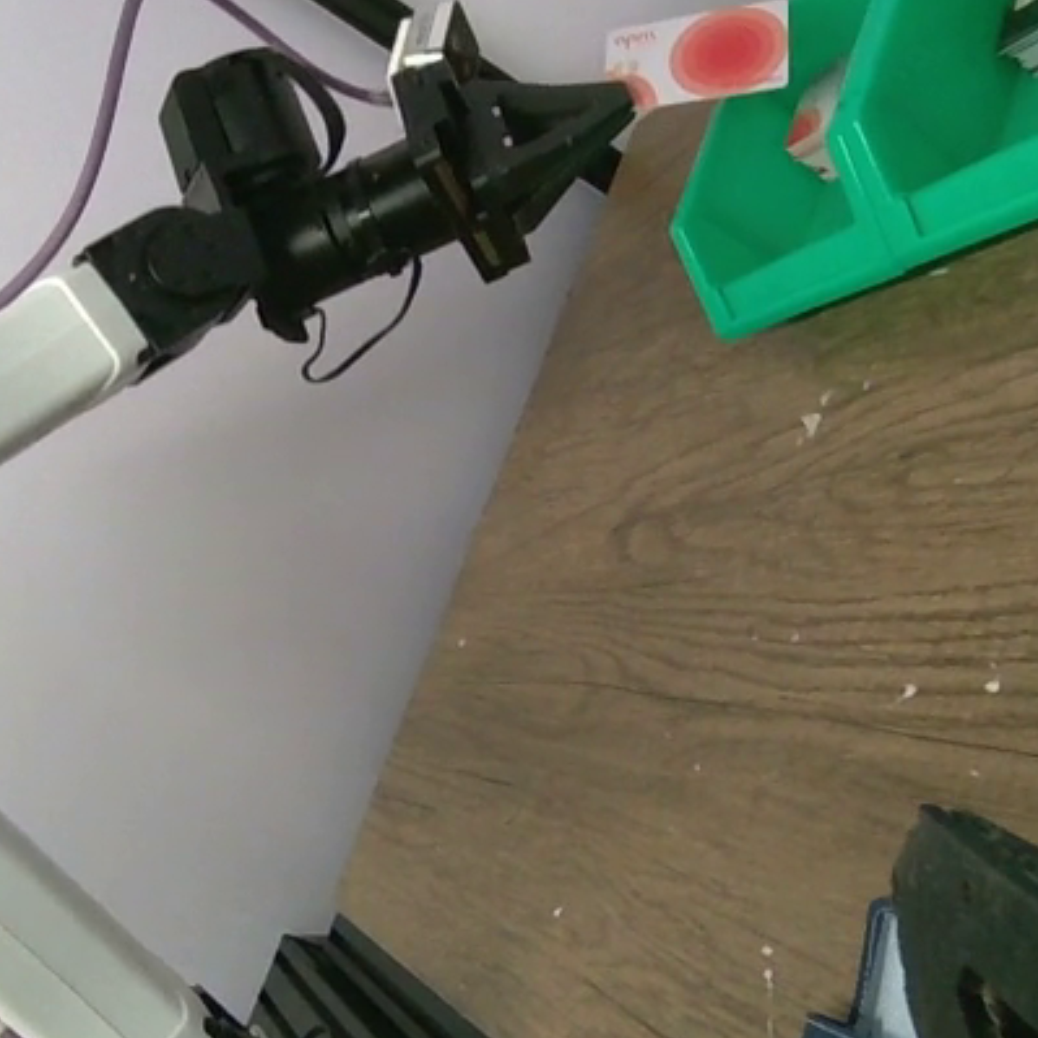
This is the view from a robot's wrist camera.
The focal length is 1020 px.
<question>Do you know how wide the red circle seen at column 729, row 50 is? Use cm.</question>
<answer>5 cm</answer>
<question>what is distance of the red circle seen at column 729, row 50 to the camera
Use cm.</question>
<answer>47 cm</answer>
